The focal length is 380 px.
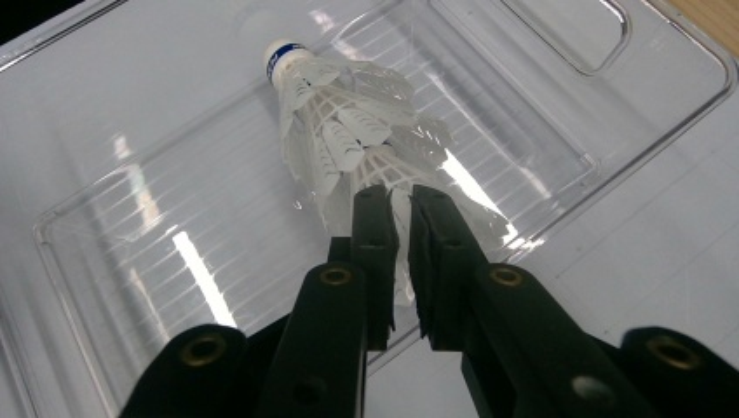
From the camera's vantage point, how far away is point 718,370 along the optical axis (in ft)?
0.175

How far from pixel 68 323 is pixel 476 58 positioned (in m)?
0.252

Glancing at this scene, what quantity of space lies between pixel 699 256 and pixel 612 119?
0.249ft

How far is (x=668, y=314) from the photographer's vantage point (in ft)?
0.541

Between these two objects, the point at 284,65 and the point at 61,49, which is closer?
the point at 284,65

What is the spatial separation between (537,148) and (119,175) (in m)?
0.223

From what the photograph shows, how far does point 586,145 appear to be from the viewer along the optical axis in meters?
0.191

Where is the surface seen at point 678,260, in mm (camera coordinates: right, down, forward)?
(141, 24, 171)

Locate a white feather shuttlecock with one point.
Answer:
[349,131]

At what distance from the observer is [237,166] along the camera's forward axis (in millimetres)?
202

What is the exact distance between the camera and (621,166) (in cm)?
18.6

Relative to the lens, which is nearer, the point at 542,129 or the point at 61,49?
the point at 542,129

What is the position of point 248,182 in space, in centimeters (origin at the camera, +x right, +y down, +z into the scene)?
(-6.3, -1.4, 19.9)

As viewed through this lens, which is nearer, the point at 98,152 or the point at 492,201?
the point at 492,201

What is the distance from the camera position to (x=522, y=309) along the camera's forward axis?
0.208 feet

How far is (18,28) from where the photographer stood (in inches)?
9.55

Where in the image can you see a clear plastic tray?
(131, 242)

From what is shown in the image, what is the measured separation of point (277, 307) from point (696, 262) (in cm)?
19.3

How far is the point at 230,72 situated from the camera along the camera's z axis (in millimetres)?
220
